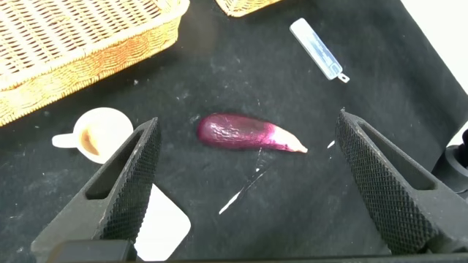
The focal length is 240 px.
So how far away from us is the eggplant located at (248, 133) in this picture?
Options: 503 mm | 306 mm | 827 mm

306 mm

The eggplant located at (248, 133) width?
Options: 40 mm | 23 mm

40 mm

